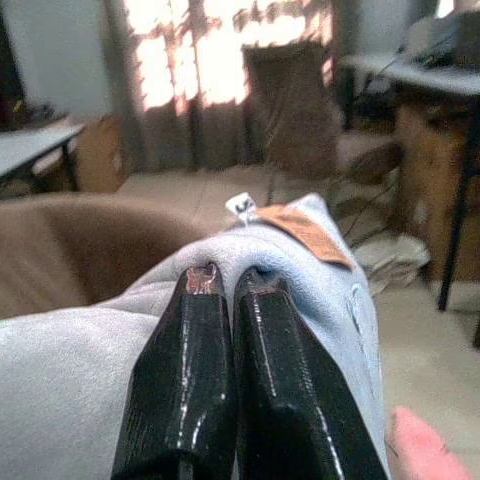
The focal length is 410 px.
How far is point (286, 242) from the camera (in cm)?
12.9
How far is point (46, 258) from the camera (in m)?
0.716
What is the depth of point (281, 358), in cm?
6.4
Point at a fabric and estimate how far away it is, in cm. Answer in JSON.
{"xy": [17, 397], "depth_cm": 10.5}
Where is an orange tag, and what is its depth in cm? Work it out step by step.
Location: (294, 222)
Opposite edges: (269, 207), (351, 264)
Span in pixels = sqrt((351 - 269)^2 + (264 - 207)^2) = 100 px
True span: about 3.9 cm
Distance from the camera = focal length * true span / span in pixels = 410 * 3.9 / 100 = 16.0 cm
